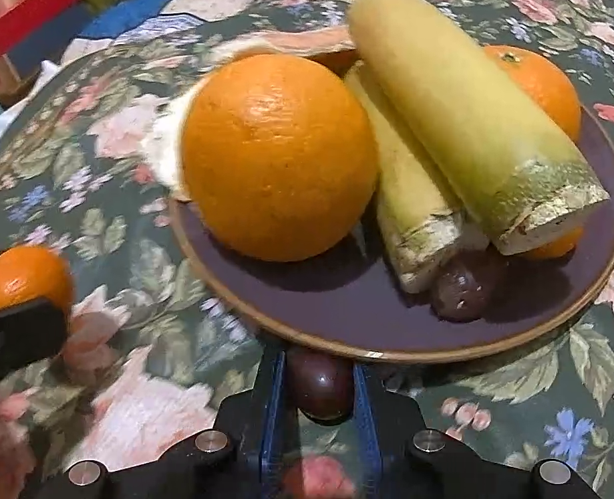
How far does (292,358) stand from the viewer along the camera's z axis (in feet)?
0.388

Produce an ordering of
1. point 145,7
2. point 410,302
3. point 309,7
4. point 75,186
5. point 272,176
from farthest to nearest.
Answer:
point 145,7 > point 309,7 > point 75,186 > point 410,302 > point 272,176

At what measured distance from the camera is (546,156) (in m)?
0.084

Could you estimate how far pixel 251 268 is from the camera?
0.139 meters

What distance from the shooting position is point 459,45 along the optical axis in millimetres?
109

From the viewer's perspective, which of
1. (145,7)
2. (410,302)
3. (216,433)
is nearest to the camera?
(216,433)

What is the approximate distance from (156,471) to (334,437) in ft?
0.193

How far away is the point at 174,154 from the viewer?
0.159 meters

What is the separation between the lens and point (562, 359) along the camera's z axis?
107mm

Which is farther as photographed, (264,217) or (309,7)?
(309,7)

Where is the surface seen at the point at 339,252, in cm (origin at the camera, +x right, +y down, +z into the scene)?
(1.1, 0.1, 14.6)

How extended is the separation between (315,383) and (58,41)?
1117mm

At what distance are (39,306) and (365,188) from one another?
0.325 ft

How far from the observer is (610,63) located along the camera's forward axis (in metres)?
0.223

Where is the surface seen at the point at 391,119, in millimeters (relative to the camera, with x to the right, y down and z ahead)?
(29, -45, 135)

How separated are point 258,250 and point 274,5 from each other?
39.9 cm

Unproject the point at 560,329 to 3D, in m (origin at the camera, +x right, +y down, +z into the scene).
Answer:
(0.081, 0.025, 0.113)

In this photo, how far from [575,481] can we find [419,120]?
0.101m

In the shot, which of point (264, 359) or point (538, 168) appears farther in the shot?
point (264, 359)

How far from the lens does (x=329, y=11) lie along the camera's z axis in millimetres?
332

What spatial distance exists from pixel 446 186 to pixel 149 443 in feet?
0.394

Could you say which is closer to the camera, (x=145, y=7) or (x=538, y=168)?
(x=538, y=168)

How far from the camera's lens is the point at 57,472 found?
0.343 ft
